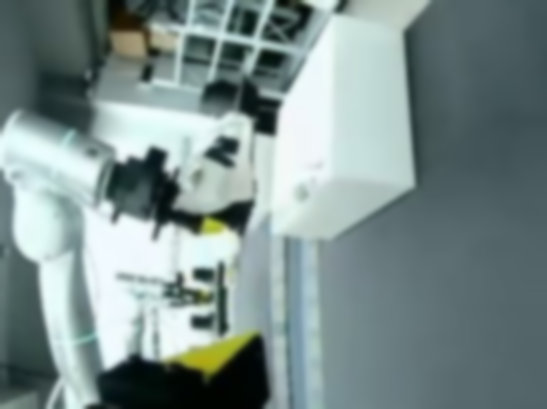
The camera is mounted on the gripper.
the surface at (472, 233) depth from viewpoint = 0.48 metres
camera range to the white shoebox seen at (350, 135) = 0.61 metres
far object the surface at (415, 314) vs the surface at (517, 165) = the surface at (415, 314)
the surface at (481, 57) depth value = 0.48 metres
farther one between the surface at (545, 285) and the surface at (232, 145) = the surface at (232, 145)
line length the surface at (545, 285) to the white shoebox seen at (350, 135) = 0.35 metres
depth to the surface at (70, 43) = 4.34 metres
